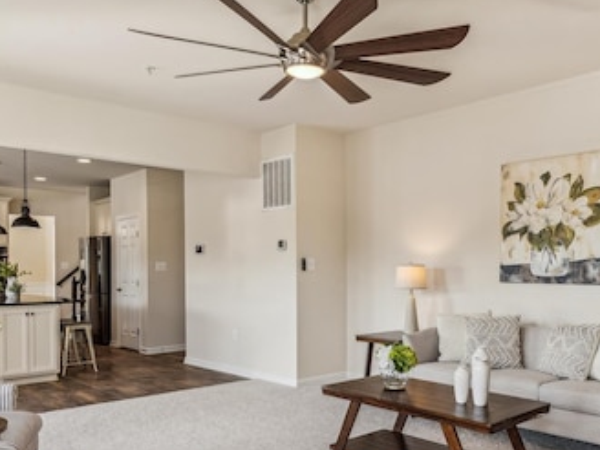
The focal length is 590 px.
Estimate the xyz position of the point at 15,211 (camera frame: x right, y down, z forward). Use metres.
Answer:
(-4.81, -0.19, 10.66)

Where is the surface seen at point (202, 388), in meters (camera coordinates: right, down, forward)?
(-1.00, 1.70, 6.11)

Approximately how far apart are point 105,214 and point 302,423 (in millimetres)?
7164

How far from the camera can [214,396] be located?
5.75m

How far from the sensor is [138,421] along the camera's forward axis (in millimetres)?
4864

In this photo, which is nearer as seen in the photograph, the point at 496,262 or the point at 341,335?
the point at 496,262

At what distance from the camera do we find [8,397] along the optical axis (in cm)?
348

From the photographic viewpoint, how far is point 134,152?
5.80 m

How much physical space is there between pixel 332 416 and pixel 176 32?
3144 mm

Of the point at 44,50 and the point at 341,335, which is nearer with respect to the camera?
the point at 44,50

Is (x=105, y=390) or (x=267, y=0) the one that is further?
(x=105, y=390)

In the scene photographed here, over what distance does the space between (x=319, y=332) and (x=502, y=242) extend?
2213 millimetres

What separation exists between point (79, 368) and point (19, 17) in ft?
15.9

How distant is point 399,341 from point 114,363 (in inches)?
168

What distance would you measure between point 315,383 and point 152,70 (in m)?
3.43

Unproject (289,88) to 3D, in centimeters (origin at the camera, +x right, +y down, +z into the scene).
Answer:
(-7, -112, 509)

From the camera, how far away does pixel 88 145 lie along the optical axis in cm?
551

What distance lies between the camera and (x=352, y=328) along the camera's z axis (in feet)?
21.5

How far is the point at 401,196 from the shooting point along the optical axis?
6.11 meters

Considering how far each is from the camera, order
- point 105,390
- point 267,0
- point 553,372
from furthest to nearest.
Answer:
point 105,390, point 553,372, point 267,0

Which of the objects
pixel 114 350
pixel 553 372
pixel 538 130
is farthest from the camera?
pixel 114 350

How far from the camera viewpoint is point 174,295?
910cm

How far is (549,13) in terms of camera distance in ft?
11.6
